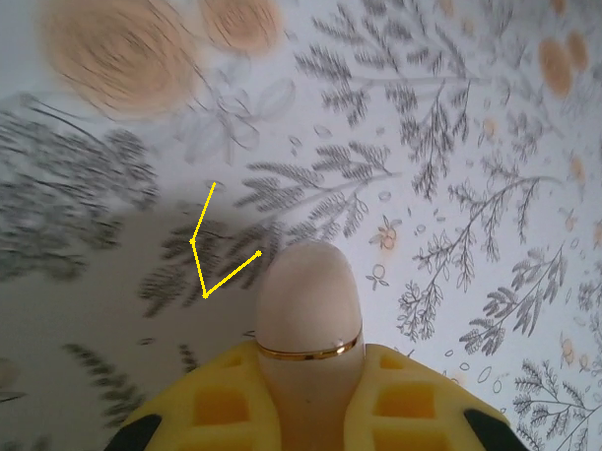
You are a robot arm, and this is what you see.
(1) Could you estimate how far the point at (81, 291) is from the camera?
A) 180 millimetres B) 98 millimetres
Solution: B) 98 millimetres
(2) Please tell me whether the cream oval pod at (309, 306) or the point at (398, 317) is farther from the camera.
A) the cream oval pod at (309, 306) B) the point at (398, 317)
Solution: B) the point at (398, 317)
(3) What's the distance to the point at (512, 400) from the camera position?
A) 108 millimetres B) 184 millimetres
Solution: B) 184 millimetres
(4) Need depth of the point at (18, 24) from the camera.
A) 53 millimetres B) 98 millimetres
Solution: B) 98 millimetres
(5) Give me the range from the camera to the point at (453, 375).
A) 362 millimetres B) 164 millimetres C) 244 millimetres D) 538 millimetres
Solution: B) 164 millimetres
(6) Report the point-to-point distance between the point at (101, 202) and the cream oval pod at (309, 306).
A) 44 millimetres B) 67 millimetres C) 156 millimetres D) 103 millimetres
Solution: B) 67 millimetres
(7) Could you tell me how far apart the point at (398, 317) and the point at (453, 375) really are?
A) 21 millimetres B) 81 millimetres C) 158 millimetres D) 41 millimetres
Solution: D) 41 millimetres
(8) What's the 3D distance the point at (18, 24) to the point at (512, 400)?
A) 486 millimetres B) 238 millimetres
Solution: B) 238 millimetres
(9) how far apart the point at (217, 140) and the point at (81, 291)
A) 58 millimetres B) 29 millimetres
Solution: A) 58 millimetres
